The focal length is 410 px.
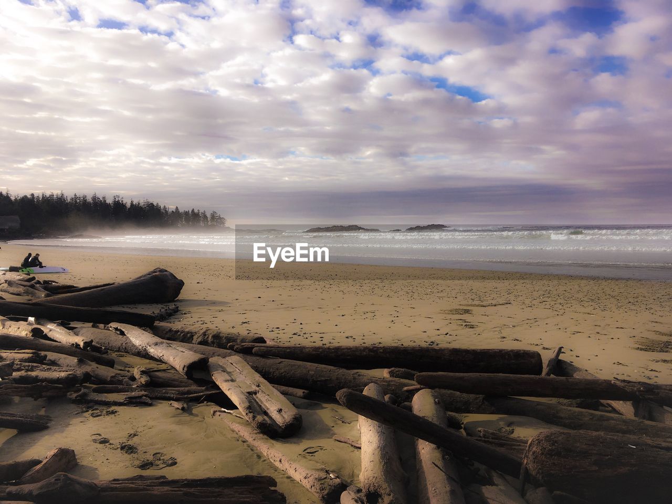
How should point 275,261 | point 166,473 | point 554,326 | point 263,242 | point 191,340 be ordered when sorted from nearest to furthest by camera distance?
point 166,473, point 191,340, point 554,326, point 275,261, point 263,242

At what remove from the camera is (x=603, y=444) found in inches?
111

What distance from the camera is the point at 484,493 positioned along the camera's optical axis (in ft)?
8.95

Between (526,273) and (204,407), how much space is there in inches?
652

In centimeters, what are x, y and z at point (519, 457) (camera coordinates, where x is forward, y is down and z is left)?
(307, 153, -137)

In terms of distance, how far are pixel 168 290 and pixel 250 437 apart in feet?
26.3

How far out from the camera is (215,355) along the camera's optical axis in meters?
5.44

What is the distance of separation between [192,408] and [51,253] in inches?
1236

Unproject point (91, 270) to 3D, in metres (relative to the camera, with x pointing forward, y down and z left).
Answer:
(18.02, 0.82, 10.74)

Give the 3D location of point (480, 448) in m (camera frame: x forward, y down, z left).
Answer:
(3.02, 1.44, -1.06)

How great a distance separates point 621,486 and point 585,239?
37.8 m

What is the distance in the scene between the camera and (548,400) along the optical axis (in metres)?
4.73

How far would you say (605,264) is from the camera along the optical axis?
20453mm

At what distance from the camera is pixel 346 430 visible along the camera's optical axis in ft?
13.2

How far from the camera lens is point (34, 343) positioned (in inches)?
227

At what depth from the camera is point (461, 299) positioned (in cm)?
1161

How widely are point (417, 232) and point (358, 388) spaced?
191ft

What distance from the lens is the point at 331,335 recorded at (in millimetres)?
7605

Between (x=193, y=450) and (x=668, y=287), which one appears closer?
(x=193, y=450)

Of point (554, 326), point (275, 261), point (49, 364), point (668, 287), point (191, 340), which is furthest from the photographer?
point (275, 261)

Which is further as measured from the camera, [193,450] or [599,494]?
[193,450]

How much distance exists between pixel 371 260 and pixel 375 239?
847 inches

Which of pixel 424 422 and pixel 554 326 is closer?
pixel 424 422
